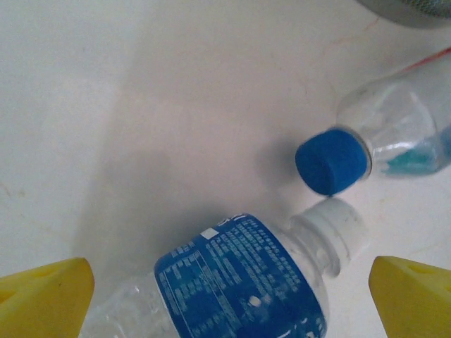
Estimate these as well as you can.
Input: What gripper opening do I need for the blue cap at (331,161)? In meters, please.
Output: 0.032 meters.
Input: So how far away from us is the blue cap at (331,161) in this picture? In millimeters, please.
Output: 126 millimeters.
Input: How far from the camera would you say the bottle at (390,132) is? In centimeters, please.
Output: 13.2 centimeters.
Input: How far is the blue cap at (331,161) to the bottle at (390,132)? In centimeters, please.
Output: 3.5 centimeters.
